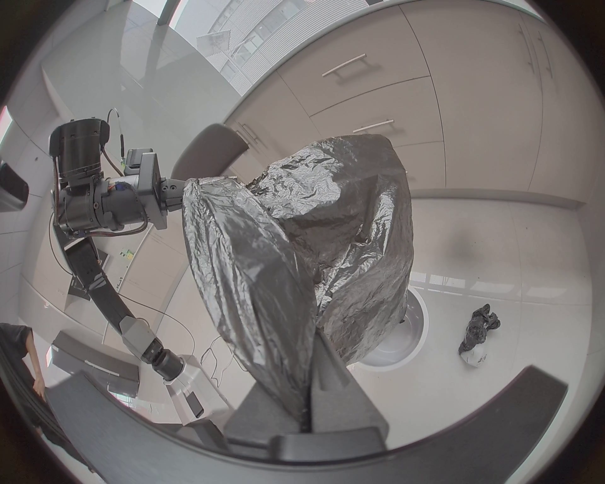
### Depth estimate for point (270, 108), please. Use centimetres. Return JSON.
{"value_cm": 56.7}

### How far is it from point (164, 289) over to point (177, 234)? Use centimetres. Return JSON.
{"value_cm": 85.6}

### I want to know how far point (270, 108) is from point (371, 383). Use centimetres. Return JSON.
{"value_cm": 112.4}

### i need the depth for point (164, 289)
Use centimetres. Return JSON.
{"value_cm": 194.6}

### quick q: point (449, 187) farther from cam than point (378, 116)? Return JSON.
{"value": true}

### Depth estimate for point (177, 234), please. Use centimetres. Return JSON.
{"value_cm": 205.9}

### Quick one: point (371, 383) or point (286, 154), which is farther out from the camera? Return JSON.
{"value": "point (286, 154)"}

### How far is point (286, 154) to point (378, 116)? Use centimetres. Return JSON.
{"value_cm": 48.7}

